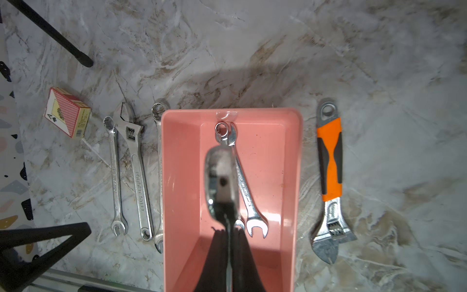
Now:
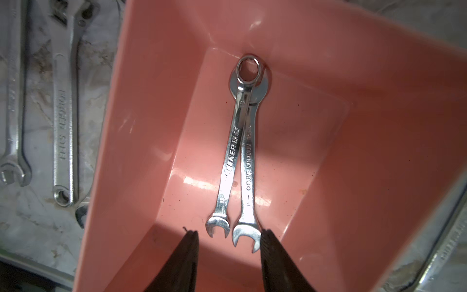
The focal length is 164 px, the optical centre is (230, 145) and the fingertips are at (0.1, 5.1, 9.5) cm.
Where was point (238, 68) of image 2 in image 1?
[217, 130]
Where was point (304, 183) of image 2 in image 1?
[280, 179]
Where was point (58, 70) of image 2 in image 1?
[134, 162]
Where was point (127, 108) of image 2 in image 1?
[170, 170]
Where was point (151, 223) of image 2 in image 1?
[197, 236]
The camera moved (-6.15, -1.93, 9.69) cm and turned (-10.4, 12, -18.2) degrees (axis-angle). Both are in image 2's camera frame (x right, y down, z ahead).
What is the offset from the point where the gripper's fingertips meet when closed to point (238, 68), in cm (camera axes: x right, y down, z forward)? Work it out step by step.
Match in image 1: (217, 130)
Lens distortion: small
Without the rotation = (217, 130) rotated by (10.4, -12, 18.2) degrees = (191, 89)
Disparity in x = 191 - 238 = -47 px
Pixels from centre = 191 - 230 = -39 px
Depth = (focal length · move right - pixels from centre · move ahead) / disparity = (164 · (-6.15) - (-39) · 9.69) / (-47) = (-1008.6 - (-377.91)) / (-47) = -630.69 / (-47) = 13.4 cm
Right of the camera ≈ 0.7 cm
Down from the camera ≈ -5.9 cm
From the fingertips = (right, down, depth) - fingertips = (0.7, -5.9, 13.4) - (0.1, 5.1, 9.5) = (0.6, -11.0, 3.9) cm
Between the fingers? no
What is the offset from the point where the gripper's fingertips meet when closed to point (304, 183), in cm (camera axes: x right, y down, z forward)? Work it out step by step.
Match in image 1: (280, 179)
Lens distortion: small
Without the rotation = (280, 179) rotated by (10.4, -12, 18.2) degrees = (236, 156)
Disparity in x = 236 - 304 = -68 px
Pixels from centre = 236 - 230 = 6 px
Depth = (focal length · move right - pixels from centre · move ahead) / disparity = (164 · (-6.15) - 6 · 9.69) / (-68) = (-1008.6 - 58.14) / (-68) = -1066.74 / (-68) = 15.7 cm
Right of the camera ≈ 7.2 cm
Down from the camera ≈ 3.4 cm
From the fingertips = (right, down, depth) - fingertips = (7.2, 3.4, 15.7) - (0.1, 5.1, 9.5) = (7.1, -1.7, 6.2) cm
Between the fingers? no
